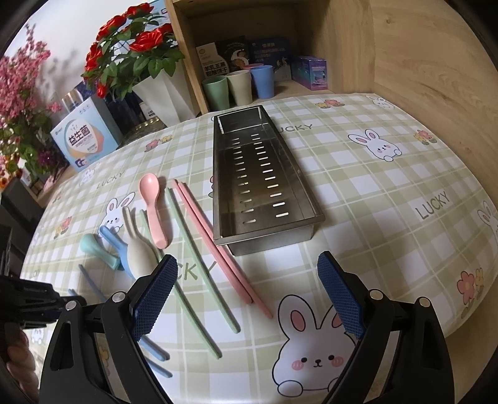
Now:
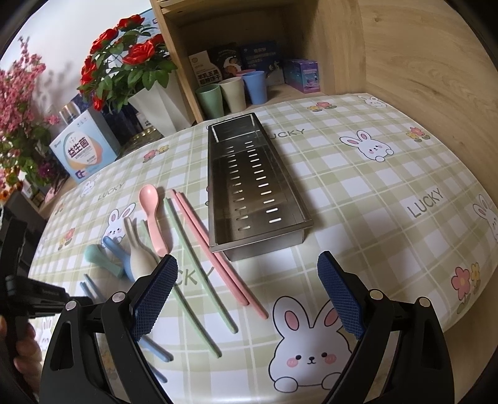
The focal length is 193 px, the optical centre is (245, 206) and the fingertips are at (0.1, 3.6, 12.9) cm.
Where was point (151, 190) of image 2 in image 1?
[152, 179]
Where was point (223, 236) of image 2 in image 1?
[228, 229]
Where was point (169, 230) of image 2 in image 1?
[169, 221]
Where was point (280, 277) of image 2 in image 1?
[287, 274]
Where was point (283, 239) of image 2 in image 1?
[290, 235]
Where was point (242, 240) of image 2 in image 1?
[247, 234]
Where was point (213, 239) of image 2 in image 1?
[218, 232]
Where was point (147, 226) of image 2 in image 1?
[146, 217]
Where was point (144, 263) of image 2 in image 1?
[142, 255]
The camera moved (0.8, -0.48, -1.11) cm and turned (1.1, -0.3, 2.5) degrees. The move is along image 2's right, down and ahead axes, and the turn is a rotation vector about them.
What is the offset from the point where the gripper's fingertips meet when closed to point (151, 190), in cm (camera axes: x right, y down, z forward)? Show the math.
In image 1: (152, 179)
Lens distortion: small
With the camera's turn undone = (152, 179) rotated by (-1.1, 0.3, -2.5) degrees = (152, 187)
Disparity in y = 187 - 190 = -3 px, too small to triangulate
Estimated depth ≈ 29.9 cm
Right of the camera ≈ -16.1 cm
Down from the camera ≈ -2.7 cm
Offset = (right, down, depth) - fingertips = (-16.1, -2.7, 29.9) - (0.1, 3.6, 12.9) = (-16.2, -6.3, 17.0) cm
If I closed now, would that point be between the fingertips? no
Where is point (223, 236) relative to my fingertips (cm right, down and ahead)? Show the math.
In image 1: (228, 229)
Lens distortion: small
With the camera's turn undone = (228, 229) rotated by (-1.1, 0.3, -2.5) degrees = (230, 233)
Disparity in x = 230 - 223 = 7 px, too small to triangulate
Estimated depth ≈ 20.8 cm
Right of the camera = (x - centre x) * depth / focal length = (223 - 245) * 20.8 / 193 = -2.4 cm
Down from the camera = (y - centre y) * depth / focal length = (236 - 206) * 20.8 / 193 = 3.2 cm
Offset = (right, down, depth) - fingertips = (-2.4, 3.2, 20.8) - (0.1, 3.6, 12.9) = (-2.5, -0.4, 7.9) cm
If I closed now, would that point be between the fingertips? no
